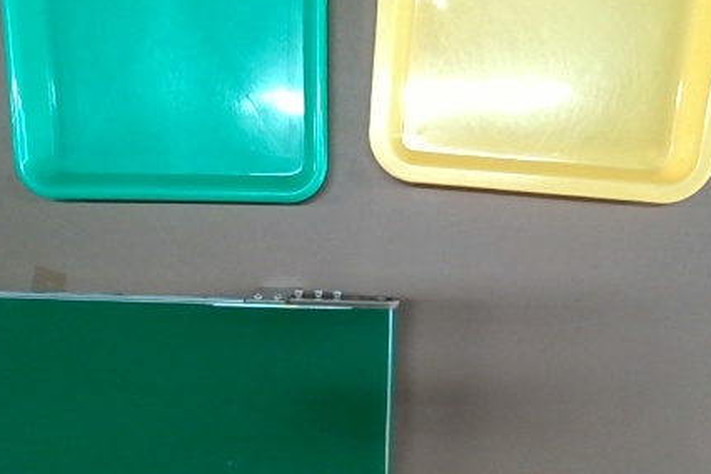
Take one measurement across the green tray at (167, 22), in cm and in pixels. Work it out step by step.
Physical size ≈ 25.1 cm
Edges: (7, 51), (326, 51)
Apparent size = 326 − 7 = 319 px
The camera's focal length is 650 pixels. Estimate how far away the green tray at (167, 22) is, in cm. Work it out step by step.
Distance = focal length × physical size / apparent size = 650 × 25.1 / 319 = 51.1 cm
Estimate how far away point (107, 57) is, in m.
0.519
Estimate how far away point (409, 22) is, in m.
0.502
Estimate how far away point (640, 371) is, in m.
0.548
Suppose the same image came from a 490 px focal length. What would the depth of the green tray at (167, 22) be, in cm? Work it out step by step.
Distance = focal length × physical size / apparent size = 490 × 25.1 / 319 = 38.6 cm
